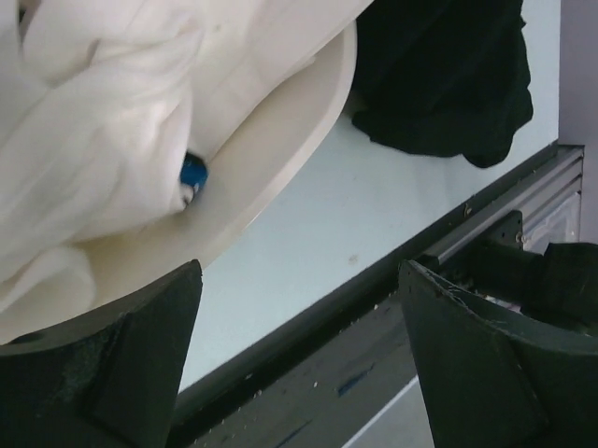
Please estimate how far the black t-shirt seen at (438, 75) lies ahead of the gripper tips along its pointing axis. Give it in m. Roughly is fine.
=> About 0.15 meters
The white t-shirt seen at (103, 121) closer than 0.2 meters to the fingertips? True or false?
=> True
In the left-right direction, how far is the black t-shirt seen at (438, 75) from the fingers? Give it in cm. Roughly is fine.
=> 9 centimeters to the right
